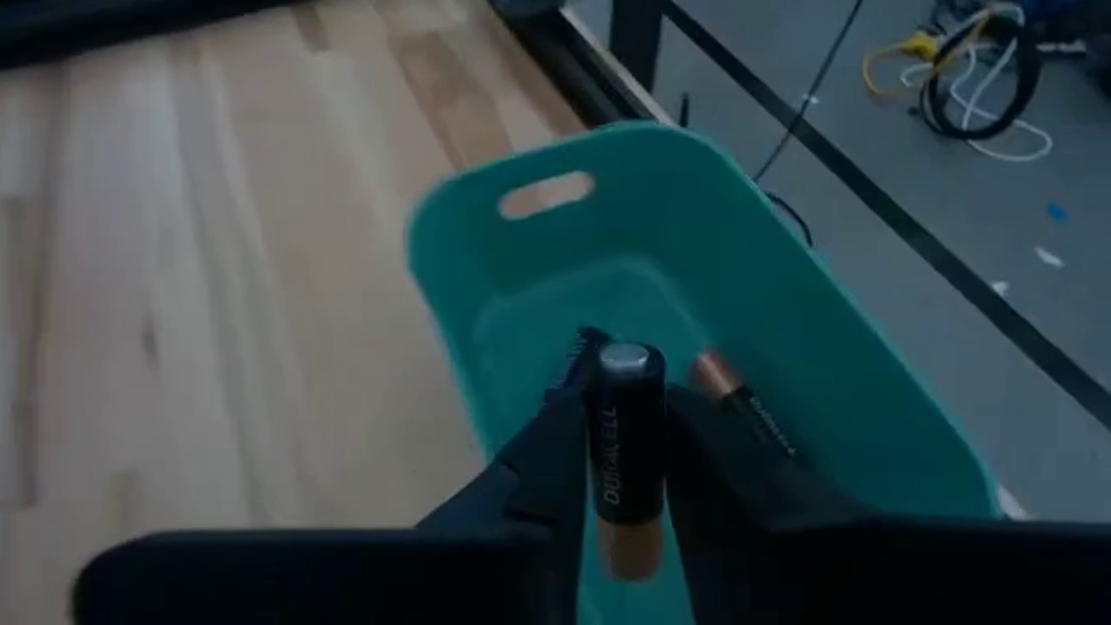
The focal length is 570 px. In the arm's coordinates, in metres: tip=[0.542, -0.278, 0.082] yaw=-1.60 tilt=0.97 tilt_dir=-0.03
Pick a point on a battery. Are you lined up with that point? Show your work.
Battery: at (627, 455)
Where the gripper would land, going straight down: (615, 411)
Offset right in the image ~ 0.001 m
Offset up in the image ~ -0.012 m
Image right, in the arm's axes = (cos(yaw), sin(yaw)) = (cos(-1.60), sin(-1.60)) = (-0.029, -1.000)
Image up, in the arm's axes = (-sin(yaw), cos(yaw)) = (1.000, -0.029)
Move = offset right * image right + offset up * image up = 0.001 * (-0.029, -1.000) + (-0.012) * (1.000, -0.029) = (-0.012, -0.001) m
Goal = tip + move = (0.542, -0.278) + (-0.012, -0.001) = (0.530, -0.279) m
Distance to move = sqrt((-0.012)**2 + (-0.001)**2) = 0.012 m
Lined up (within 0.02 m)? 0.012 < 0.02, so yes
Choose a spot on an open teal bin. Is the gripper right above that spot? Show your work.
Open teal bin: at (816, 348)
Where the gripper would land, going straight down: (615, 411)
Offset right in the image ~ 0.060 m
Offset up in the image ~ 0.035 m
Image right, in the arm's axes = (cos(yaw), sin(yaw)) = (cos(-1.60), sin(-1.60)) = (-0.029, -1.000)
Image up, in the arm's axes = (-sin(yaw), cos(yaw)) = (1.000, -0.029)
Move = offset right * image right + offset up * image up = 0.060 * (-0.029, -1.000) + 0.035 * (1.000, -0.029) = (0.033, -0.061) m
Goal = tip + move = (0.542, -0.278) + (0.033, -0.061) = (0.575, -0.339) m
Distance to move = sqrt(0.033**2 + (-0.061)**2) = 0.069 m
Lined up (within 0.02 m)? 0.069 >= 0.02, so no
